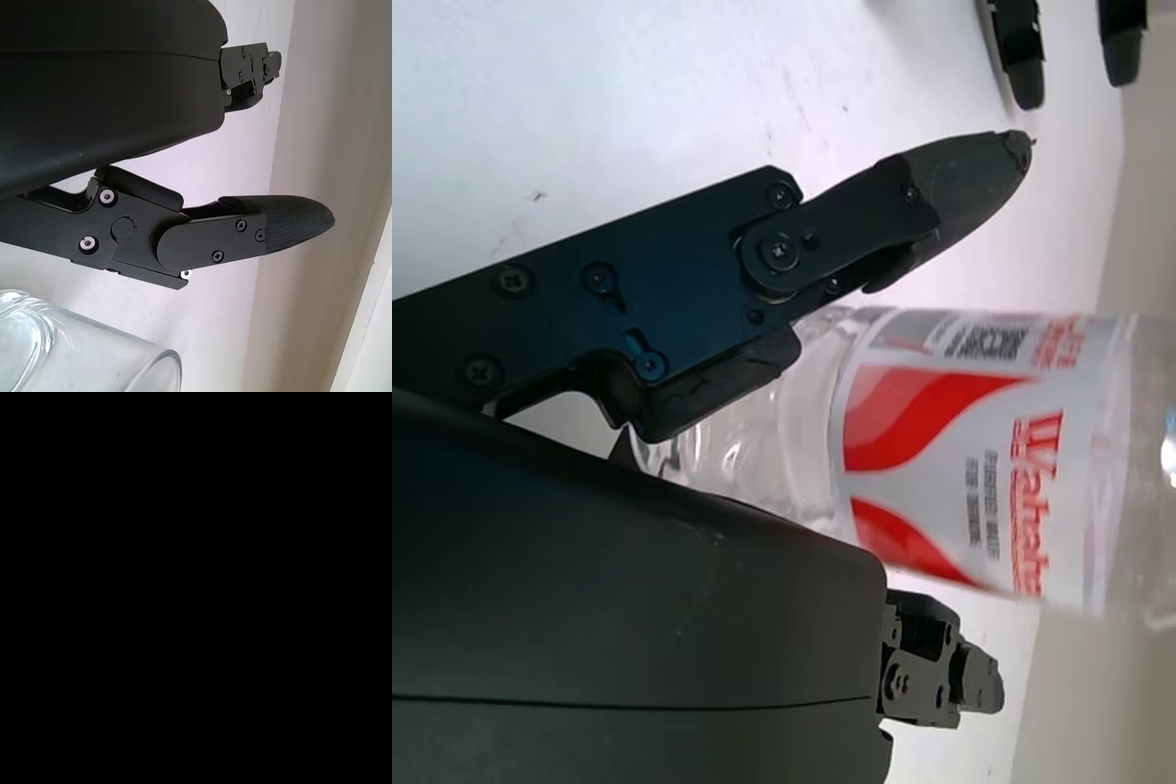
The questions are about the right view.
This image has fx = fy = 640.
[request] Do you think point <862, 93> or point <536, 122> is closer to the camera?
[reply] Point <536, 122>
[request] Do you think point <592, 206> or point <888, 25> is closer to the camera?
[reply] Point <592, 206>
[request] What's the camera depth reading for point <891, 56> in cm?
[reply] 27.4 cm
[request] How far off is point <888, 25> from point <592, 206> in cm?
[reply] 18.1 cm
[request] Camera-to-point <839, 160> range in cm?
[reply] 24.8 cm
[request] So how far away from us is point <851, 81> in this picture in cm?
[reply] 25.2 cm
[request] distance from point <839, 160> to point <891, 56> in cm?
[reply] 6.7 cm
